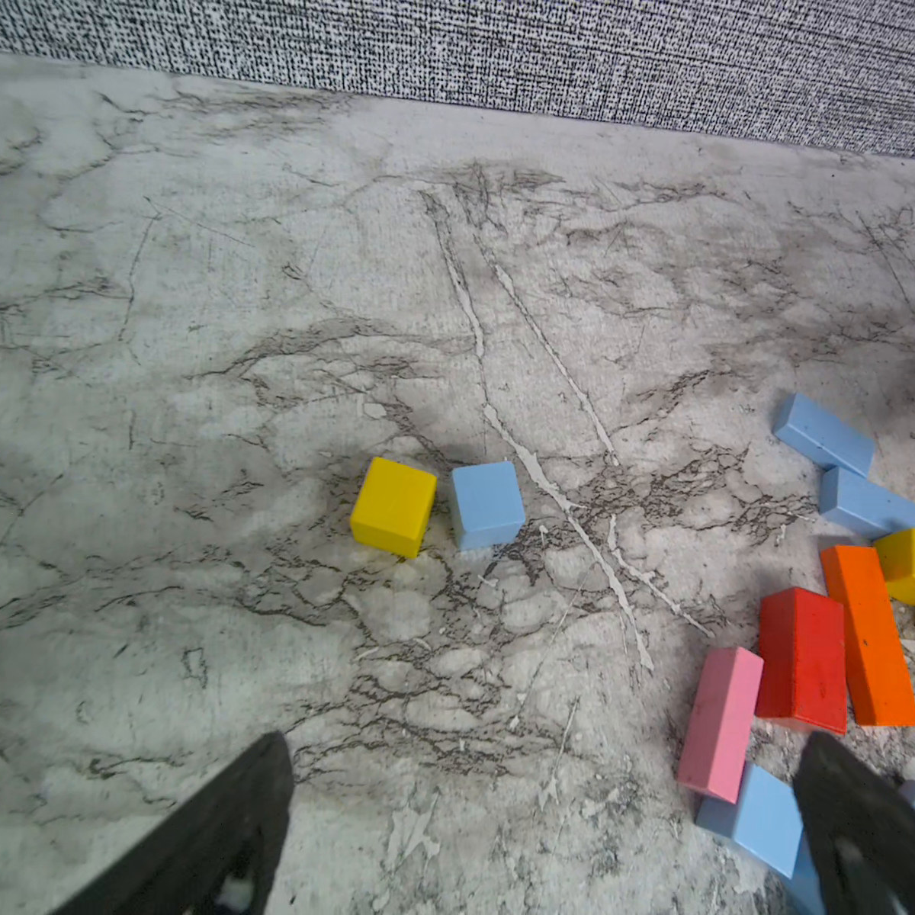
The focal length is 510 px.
The red block at 801,621 is on the left or the right of the end effector? -> right
How far is the red block at 801,621 from me, looking through this camera? Measure in cm. -> about 24.7 centimeters
The matte blue cube at 486,487 within 29 centimeters of the fingers' ends? Return a boolean. -> true
Is the yellow cube at 394,500 right of the gripper or left of it? -> left
what's the forward distance to the yellow cube at 394,500 from the fingertips along the tool axis
Measure in cm. -> about 12.7 centimeters
